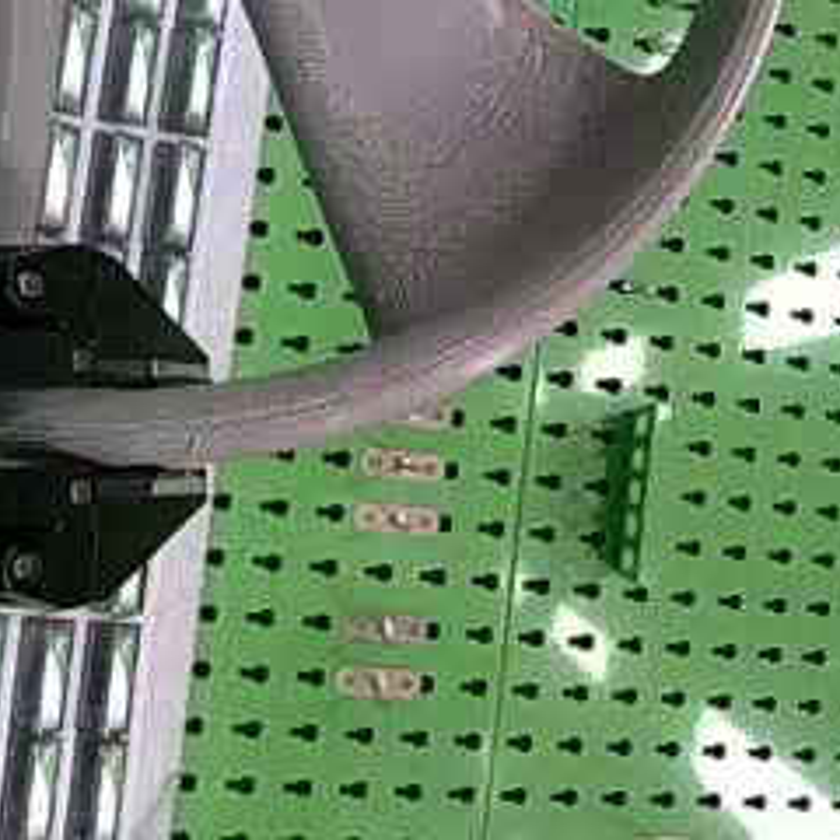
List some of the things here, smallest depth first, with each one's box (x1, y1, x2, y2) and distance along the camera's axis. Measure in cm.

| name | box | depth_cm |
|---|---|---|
| small metal plate | [336, 668, 424, 704] | 68.5 |
| small metal plate | [343, 616, 430, 644] | 69.0 |
| small metal plate | [354, 504, 441, 536] | 69.3 |
| small metal plate | [360, 448, 444, 483] | 69.7 |
| small metal plate | [396, 406, 452, 430] | 70.7 |

